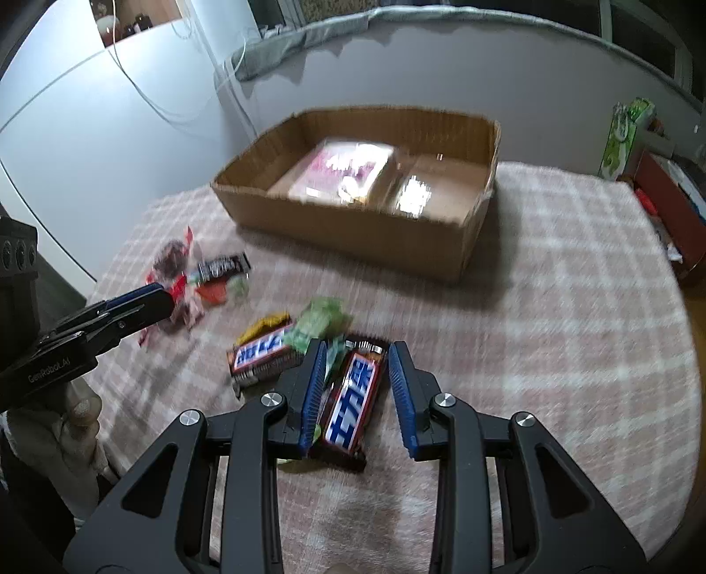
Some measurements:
- the point at [414, 438] z distance from camera: 0.068 metres.
- the point at [548, 170] z distance from camera: 0.236 metres.
- the point at [236, 337] z distance from camera: 0.202 metres.
- the point at [529, 132] z distance from camera: 0.533 metres.
